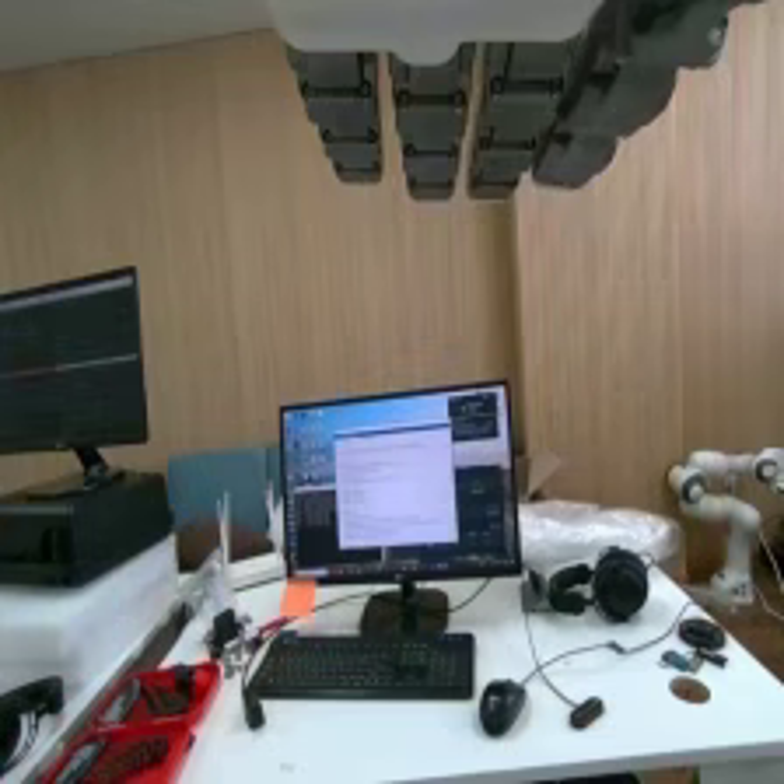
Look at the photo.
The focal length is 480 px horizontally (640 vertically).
ok so the screen and the desk, which one is further away from the camera in this shot
Answer: the screen
How long is the screen in actual size, in mm? Spell it out.
Answer: five hundred thirty-one millimetres
